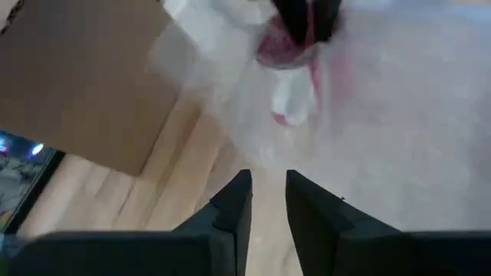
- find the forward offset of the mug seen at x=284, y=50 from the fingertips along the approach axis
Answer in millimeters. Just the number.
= 152
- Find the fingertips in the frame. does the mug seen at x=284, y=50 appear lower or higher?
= higher
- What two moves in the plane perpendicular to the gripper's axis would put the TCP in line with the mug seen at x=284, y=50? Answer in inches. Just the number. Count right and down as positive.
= 1, -2
